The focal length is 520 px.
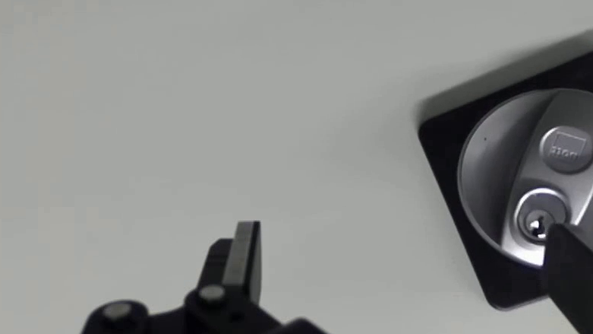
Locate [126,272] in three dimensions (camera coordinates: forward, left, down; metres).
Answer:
(0.269, 0.088, 0.055)

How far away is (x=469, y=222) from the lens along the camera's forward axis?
0.224m

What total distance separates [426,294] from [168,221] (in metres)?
0.133

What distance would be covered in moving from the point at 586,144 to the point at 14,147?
0.297 m

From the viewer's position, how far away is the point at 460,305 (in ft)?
0.732

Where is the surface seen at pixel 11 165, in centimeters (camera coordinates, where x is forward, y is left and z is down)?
(30.3, 16.6, -0.1)

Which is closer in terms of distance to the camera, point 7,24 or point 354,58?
point 354,58

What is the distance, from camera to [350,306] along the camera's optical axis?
0.777ft

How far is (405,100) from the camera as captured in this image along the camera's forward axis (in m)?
0.247

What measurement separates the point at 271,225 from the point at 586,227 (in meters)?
0.136

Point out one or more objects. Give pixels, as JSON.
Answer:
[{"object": "keyhole", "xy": [538, 225]}]

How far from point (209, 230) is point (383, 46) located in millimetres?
126

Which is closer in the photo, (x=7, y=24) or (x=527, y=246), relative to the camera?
(x=527, y=246)

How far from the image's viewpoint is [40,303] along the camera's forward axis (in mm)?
279

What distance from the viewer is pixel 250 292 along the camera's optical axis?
0.124m

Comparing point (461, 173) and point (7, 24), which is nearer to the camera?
point (461, 173)

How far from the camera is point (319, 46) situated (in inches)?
10.40

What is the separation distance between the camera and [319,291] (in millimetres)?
242
